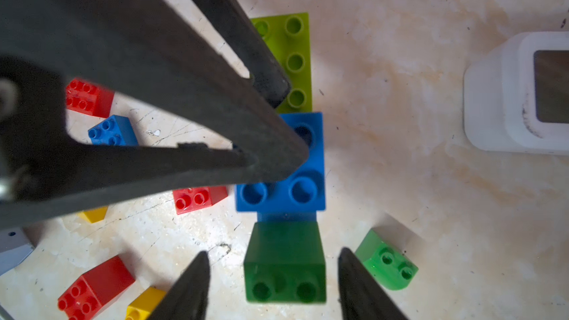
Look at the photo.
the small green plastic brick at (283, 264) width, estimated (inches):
1.2
